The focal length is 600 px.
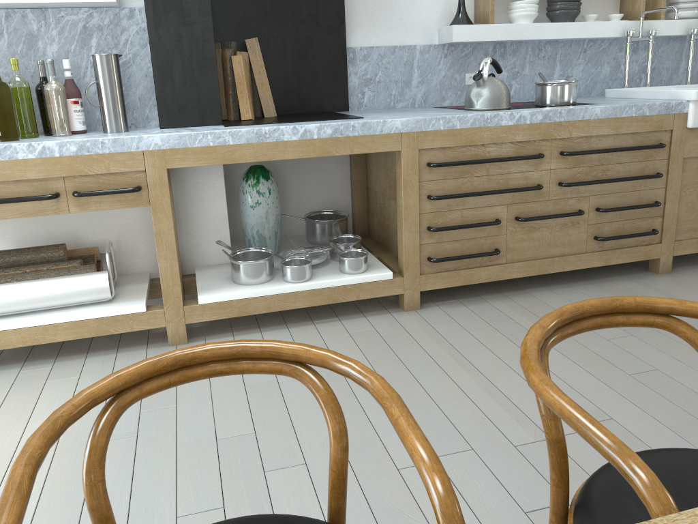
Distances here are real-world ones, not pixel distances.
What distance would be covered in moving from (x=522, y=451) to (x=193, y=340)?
5.22 feet

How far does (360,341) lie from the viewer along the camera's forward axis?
108 inches

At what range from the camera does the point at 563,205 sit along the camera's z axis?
10.4 feet

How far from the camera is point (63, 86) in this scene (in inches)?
103

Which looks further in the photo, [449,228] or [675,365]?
[449,228]

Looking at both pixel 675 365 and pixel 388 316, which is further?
pixel 388 316

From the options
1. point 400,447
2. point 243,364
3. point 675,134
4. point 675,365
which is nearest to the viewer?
point 243,364

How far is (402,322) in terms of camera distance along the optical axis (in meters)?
2.94

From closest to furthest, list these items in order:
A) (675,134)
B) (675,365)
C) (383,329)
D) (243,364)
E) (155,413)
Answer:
(243,364), (155,413), (675,365), (383,329), (675,134)

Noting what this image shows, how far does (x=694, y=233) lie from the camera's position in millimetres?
3457

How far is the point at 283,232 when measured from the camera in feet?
12.4

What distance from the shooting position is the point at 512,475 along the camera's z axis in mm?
1795

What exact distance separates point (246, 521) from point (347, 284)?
6.62ft

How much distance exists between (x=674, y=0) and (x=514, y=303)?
2446 millimetres

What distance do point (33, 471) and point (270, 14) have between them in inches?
119

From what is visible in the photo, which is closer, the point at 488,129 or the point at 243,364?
the point at 243,364

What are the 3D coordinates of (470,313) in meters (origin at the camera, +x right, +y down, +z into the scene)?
(0.61, 0.35, 3.01)

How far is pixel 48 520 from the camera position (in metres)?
1.69

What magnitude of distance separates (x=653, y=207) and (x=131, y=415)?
2790 mm

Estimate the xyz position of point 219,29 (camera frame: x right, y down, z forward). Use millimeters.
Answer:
(-708, -1172, 3310)

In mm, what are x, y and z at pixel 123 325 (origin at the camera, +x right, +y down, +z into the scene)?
(-1012, 367, 2706)

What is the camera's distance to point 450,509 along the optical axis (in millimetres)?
703

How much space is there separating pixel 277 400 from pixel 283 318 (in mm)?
813
